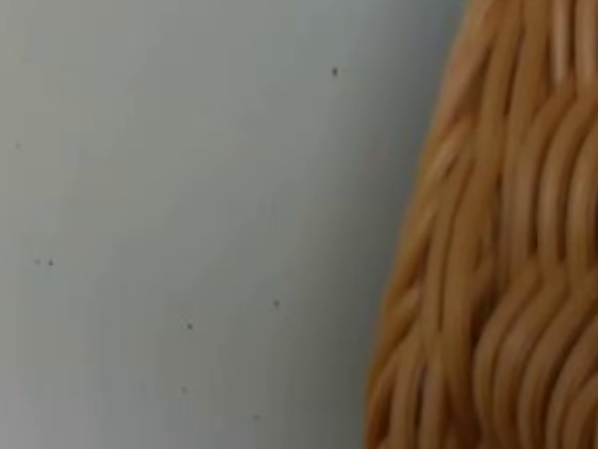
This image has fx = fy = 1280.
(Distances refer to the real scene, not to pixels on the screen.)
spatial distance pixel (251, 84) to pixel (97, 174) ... 0.041 meters
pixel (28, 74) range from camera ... 0.221 meters
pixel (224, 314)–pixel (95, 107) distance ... 0.049 meters
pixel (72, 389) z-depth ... 0.228 meters
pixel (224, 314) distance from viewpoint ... 0.251 meters
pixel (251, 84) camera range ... 0.257 meters
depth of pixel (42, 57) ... 0.224 meters
